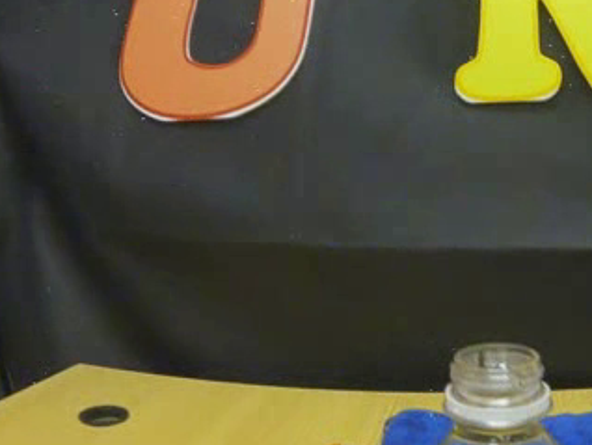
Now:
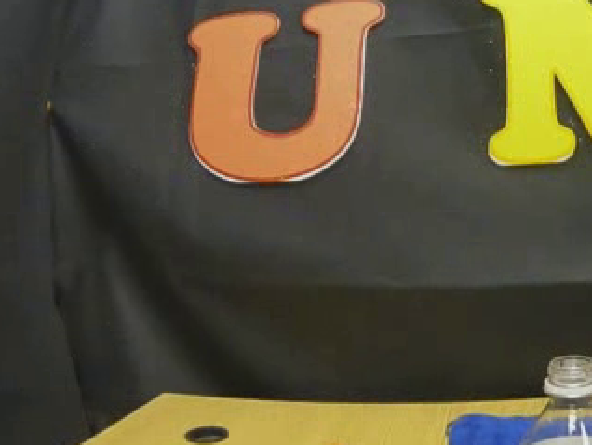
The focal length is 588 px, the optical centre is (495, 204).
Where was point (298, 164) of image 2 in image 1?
[233, 99]
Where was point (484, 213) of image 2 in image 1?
[448, 160]
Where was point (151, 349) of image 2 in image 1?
[72, 311]
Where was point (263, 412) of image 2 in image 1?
[179, 392]
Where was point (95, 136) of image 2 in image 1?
[28, 75]
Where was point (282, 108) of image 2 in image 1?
[221, 37]
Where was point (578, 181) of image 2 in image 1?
[562, 125]
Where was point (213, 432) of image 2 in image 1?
[111, 413]
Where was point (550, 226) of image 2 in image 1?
[527, 179]
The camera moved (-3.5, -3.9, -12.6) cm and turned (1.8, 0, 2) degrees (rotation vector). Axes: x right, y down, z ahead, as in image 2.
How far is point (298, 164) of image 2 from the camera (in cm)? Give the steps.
In image 1: (233, 99)
Lens distortion: too large to triangulate
Depth ≈ 67.9 cm
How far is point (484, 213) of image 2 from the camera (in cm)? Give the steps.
In image 1: (448, 160)
Lens distortion: too large to triangulate
Depth ≈ 66.0 cm
